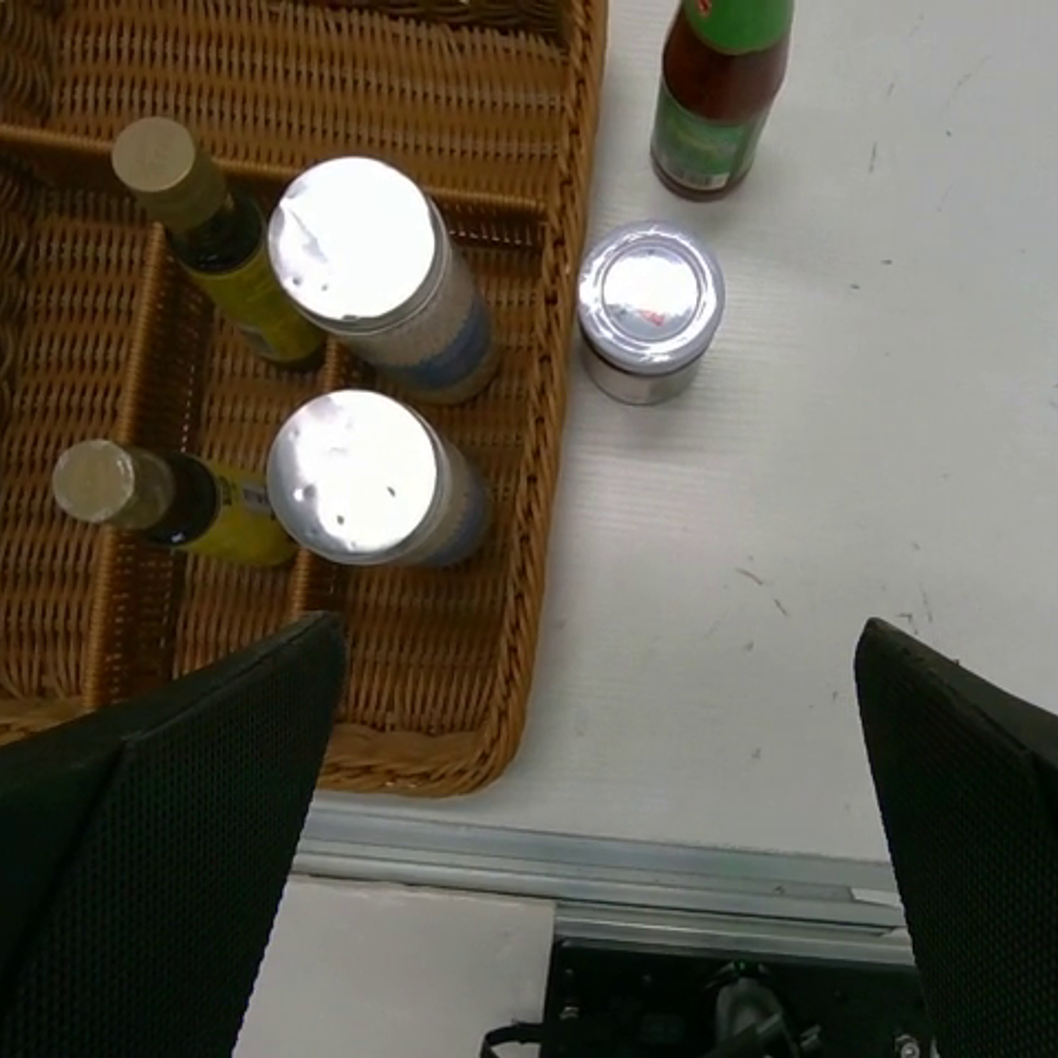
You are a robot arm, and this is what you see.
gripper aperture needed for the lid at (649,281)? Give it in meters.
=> Approx. 0.060m
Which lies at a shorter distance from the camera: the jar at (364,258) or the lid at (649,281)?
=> The jar
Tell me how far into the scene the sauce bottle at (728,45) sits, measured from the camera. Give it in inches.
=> Approx. 12.7in
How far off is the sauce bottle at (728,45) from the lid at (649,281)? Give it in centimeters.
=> Approx. 9.1cm
